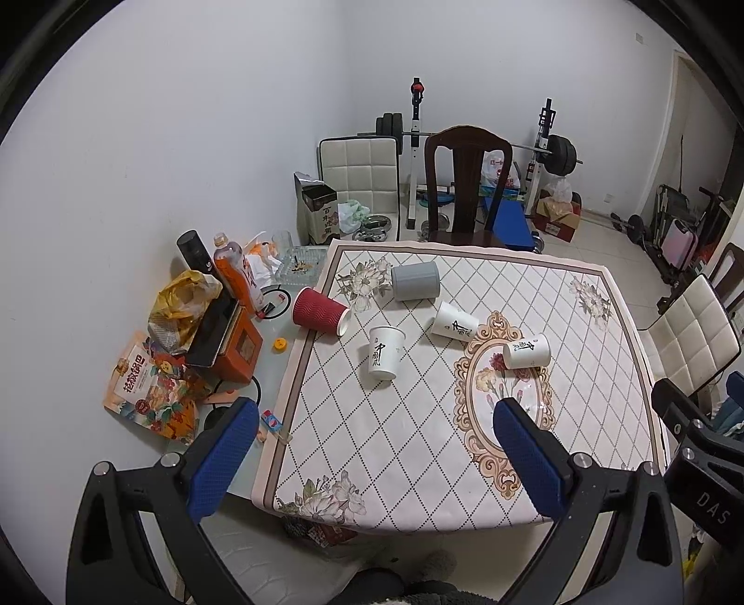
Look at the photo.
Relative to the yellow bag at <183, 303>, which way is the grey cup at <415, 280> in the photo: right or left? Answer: Right.
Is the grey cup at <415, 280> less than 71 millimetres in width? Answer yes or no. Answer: No.
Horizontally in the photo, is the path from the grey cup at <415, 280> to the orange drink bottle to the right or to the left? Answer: Left.
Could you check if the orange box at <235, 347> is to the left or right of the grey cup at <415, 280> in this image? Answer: Left.
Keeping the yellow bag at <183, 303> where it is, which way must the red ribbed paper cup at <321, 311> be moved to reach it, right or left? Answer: Left.
